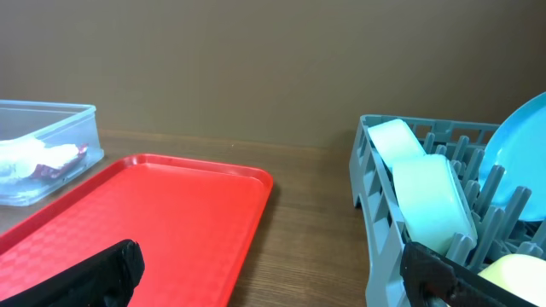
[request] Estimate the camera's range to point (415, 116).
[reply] Point (415, 116) sits about 56.4 cm away.
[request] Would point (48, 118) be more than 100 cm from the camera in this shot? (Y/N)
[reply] N
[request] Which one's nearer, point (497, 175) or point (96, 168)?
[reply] Point (497, 175), I think.
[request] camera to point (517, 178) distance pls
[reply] It's roughly 37.6 cm from the lens.
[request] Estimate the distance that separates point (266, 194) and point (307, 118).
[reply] 23.6 cm
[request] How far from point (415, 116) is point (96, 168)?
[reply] The distance is about 63.5 cm.
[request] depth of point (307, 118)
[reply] I'd estimate 60.4 cm.
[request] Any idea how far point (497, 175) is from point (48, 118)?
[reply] About 76.2 cm, straight-line.
